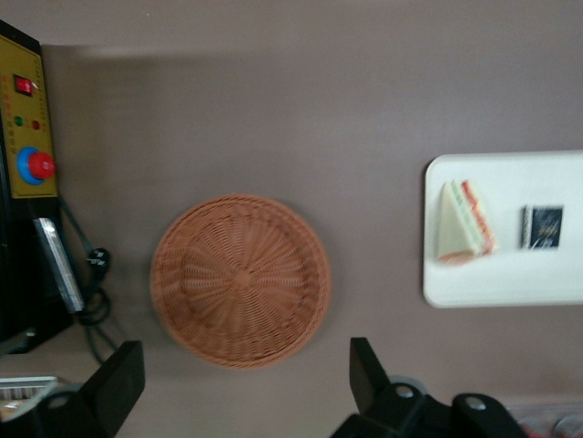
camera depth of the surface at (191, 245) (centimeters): 60.6
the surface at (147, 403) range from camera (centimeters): 65.8
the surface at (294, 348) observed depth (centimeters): 59.4
